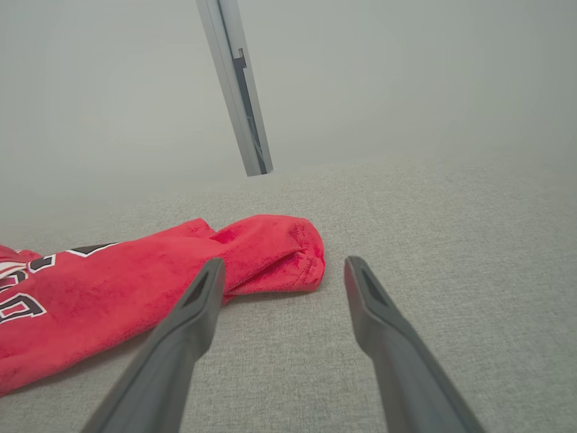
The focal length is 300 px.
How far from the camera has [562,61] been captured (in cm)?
60.2

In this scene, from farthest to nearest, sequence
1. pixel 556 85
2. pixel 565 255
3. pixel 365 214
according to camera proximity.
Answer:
pixel 556 85, pixel 365 214, pixel 565 255

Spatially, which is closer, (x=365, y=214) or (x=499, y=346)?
(x=499, y=346)

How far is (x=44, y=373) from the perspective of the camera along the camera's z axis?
0.560ft

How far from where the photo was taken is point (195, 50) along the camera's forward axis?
59.5 centimetres

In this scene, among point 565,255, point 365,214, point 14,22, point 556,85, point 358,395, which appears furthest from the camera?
point 556,85

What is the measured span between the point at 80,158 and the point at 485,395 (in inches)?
33.64

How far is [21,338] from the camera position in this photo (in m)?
0.19

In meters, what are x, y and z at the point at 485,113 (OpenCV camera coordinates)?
(0.423, -0.221, 0.662)

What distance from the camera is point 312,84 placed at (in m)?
0.64

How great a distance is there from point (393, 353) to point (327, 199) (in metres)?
0.25

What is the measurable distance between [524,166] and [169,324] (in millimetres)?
380

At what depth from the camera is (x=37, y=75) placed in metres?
0.61

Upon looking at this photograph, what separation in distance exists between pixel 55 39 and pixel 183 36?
25.3 centimetres

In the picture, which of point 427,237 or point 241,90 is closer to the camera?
point 427,237

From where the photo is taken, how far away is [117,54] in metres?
0.59

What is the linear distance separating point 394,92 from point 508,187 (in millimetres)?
422

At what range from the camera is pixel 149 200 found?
0.40 meters

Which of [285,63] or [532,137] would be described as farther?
[532,137]

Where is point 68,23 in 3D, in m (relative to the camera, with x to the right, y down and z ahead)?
(-0.416, -0.367, 0.564)

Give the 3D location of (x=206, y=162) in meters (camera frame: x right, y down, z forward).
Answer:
(-0.197, -0.129, 0.715)

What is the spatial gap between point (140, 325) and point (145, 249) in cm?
5.7

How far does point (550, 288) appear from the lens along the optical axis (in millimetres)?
181
